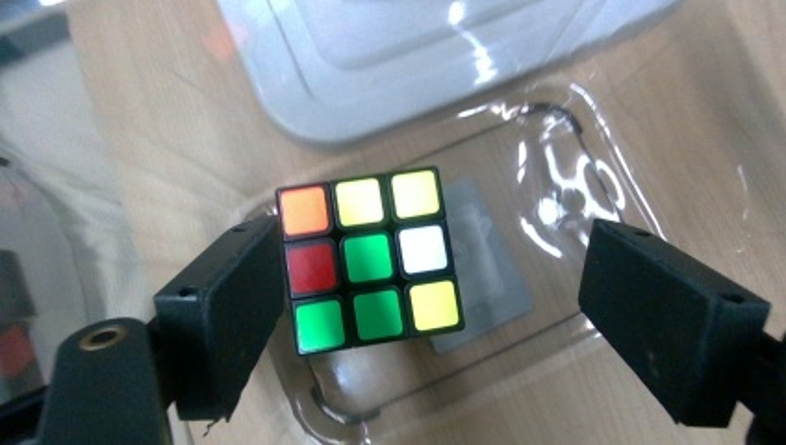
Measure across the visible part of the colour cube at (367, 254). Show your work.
Actual size: about 5.4 cm
Edges: (356, 179), (381, 342)
Size in the image = sqrt((381 - 356)^2 + (342 - 179)^2) = 165 px
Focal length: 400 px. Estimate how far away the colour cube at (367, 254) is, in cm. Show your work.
Distance from the camera = focal length * actual size / size in the image = 400 * 5.4 / 165 = 13.1 cm
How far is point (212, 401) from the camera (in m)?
0.07
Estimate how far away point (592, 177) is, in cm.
20.1
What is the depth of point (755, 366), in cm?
6.4
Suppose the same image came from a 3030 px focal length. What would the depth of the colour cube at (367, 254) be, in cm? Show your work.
Distance from the camera = focal length * actual size / size in the image = 3030 * 5.4 / 165 = 99.2 cm
